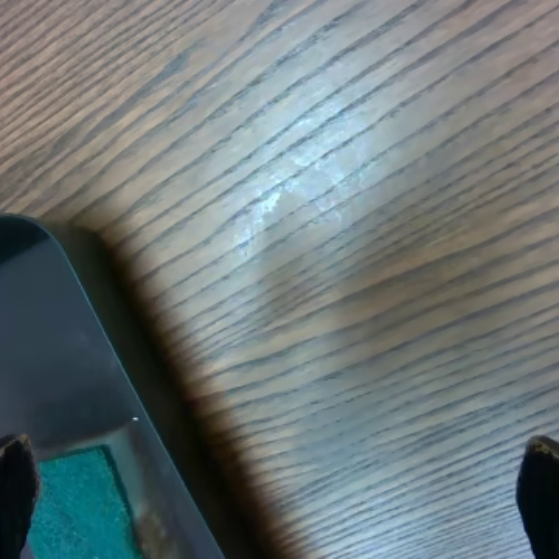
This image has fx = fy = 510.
Q1. Quick one: fingertip distance to the green sponge?
[1] 32.2 centimeters
[2] 16.8 centimeters
A1. 2

